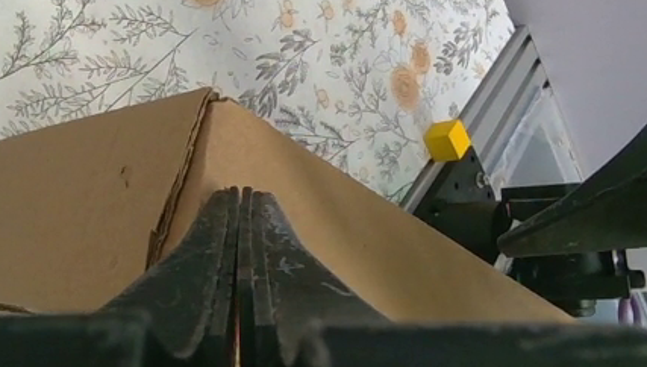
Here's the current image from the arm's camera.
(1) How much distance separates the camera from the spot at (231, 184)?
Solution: The camera sees the spot at (231, 184) at a depth of 6.3 in.
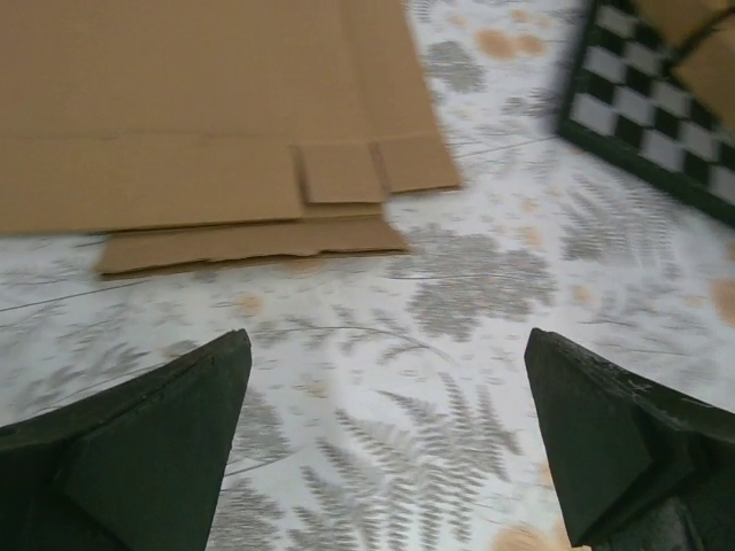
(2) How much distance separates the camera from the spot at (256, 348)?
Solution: The camera sees the spot at (256, 348) at a depth of 11.8 in.
